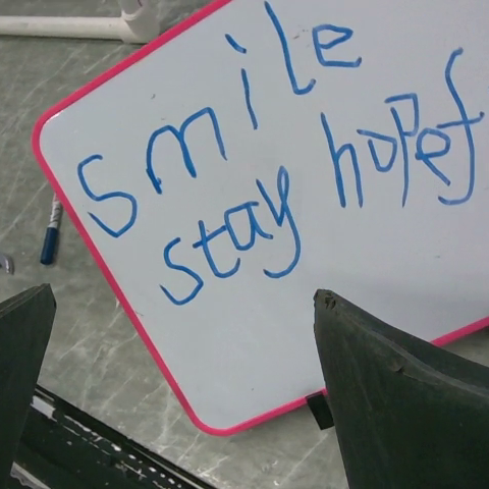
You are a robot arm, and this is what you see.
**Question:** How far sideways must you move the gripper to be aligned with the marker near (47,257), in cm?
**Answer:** 16 cm left.

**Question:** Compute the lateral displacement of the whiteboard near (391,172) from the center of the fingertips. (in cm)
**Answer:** 13 cm right.

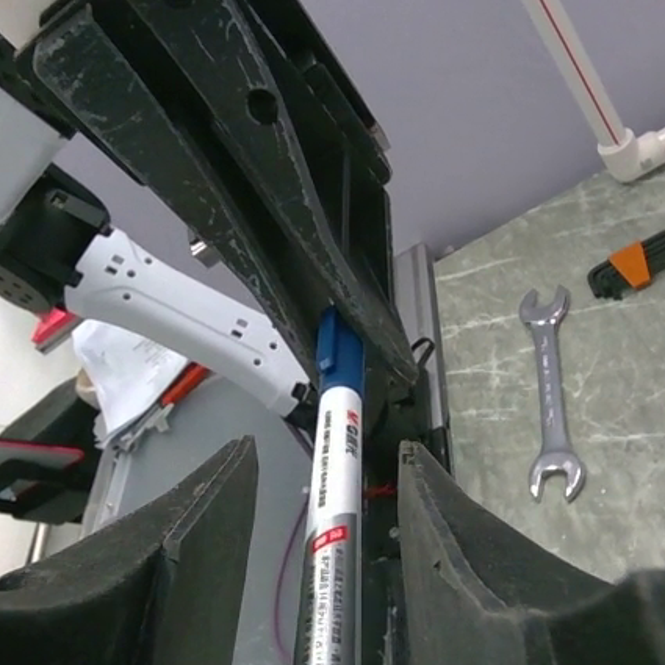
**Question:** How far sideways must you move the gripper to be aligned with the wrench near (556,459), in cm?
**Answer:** 17 cm right.

